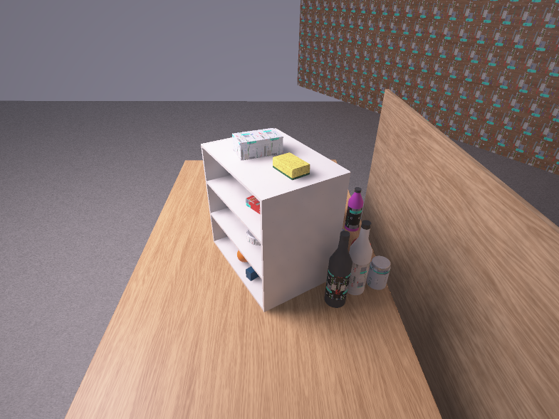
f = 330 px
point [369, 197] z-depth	223 centimetres
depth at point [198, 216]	160 centimetres
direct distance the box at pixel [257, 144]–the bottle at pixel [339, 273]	50 centimetres
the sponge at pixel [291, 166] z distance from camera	97 centimetres
